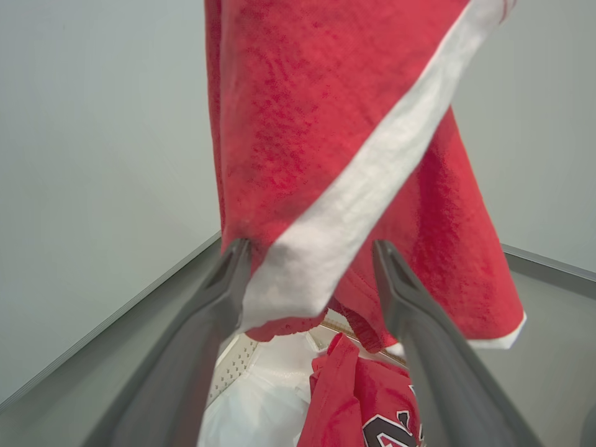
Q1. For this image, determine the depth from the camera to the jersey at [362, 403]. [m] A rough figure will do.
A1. Maybe 0.33 m.

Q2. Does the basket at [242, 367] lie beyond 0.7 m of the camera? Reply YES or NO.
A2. NO

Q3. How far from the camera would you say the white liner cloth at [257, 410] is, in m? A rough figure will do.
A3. 0.43 m.

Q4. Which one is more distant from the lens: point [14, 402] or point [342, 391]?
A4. That's point [14, 402].

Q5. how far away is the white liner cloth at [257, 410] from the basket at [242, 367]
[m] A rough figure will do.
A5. Around 0.06 m, point to point.

